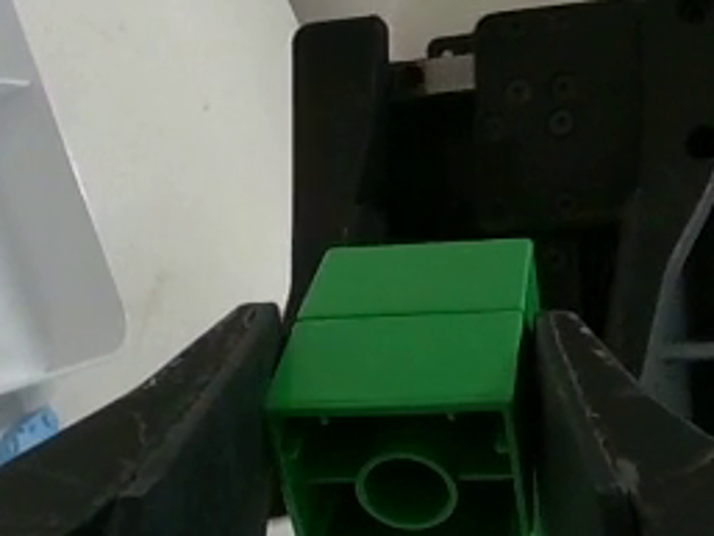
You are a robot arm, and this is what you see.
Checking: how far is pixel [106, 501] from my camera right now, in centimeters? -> about 8.4cm
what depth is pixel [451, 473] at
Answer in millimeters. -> about 137mm
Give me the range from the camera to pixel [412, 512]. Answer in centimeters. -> about 14.4cm
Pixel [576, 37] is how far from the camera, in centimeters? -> about 23.3cm
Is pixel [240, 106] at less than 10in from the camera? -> no
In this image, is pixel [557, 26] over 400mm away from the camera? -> no
